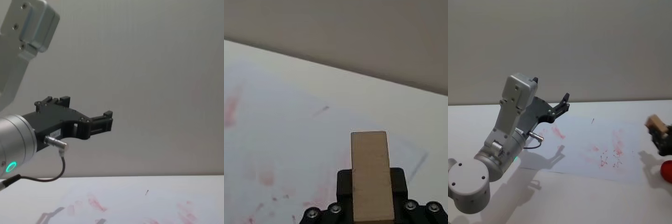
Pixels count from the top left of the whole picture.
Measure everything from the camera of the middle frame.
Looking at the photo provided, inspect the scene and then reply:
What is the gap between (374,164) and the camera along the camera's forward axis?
158 mm

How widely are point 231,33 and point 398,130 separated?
12.15 inches

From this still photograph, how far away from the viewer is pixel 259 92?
42.5 cm

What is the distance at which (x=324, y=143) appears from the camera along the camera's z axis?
36.3cm

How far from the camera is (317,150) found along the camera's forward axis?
0.357 metres

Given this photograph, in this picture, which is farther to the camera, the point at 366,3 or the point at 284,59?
the point at 284,59

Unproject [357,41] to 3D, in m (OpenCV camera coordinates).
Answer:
(0.028, -0.091, 0.419)

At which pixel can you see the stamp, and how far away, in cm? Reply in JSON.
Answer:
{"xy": [369, 166], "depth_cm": 15.8}

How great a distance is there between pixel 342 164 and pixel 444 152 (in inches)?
4.31

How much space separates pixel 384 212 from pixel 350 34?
30.7cm

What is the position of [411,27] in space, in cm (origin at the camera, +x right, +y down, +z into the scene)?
(8.8, -9.7, 37.0)

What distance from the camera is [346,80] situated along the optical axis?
1.426ft

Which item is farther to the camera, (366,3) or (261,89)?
(261,89)

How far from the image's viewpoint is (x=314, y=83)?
432 millimetres

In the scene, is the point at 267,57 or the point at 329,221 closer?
the point at 329,221

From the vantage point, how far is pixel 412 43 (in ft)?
1.257

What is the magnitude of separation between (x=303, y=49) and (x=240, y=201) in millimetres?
234

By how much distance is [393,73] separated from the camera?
0.428 meters
